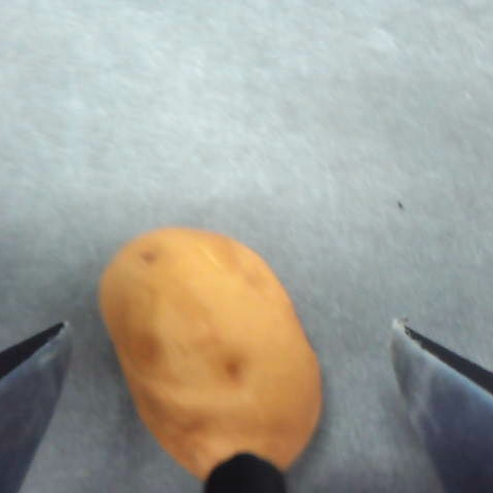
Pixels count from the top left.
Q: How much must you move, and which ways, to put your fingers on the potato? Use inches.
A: 0.3 inches left, 0.1 inches down, 0.2 inches back
